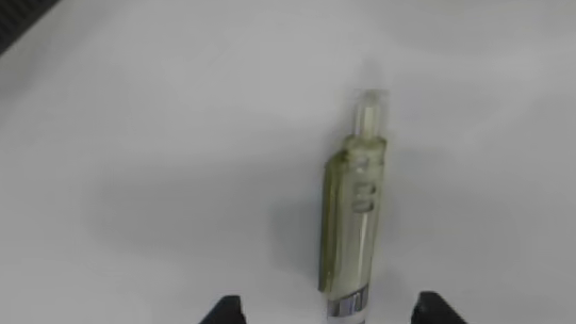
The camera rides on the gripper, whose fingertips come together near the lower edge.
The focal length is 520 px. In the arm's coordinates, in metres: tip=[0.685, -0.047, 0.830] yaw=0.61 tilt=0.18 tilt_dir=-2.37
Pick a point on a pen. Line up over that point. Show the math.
Pen: at (349, 285)
Spot straight below the gripper: (339, 253)
Offset right in the image ≈ 0.003 m
Offset up in the image ≈ -0.010 m
Image right, in the arm's axes = (cos(yaw), sin(yaw)) = (cos(0.61), sin(0.61)) = (0.820, 0.573)
Image up, in the arm's axes = (-sin(yaw), cos(yaw)) = (-0.573, 0.820)
Move = offset right × image right + offset up × image up = 0.003 × (0.820, 0.573) + (-0.010) × (-0.573, 0.820) = (0.008, -0.006) m
Target = tip + move = (0.685, -0.047) + (0.008, -0.006) = (0.693, -0.053) m
Distance to move = √(0.008² + (-0.006)²) = 0.010 m
Lined up before moving (within 0.02 m)? 0.010 < 0.02, so yes
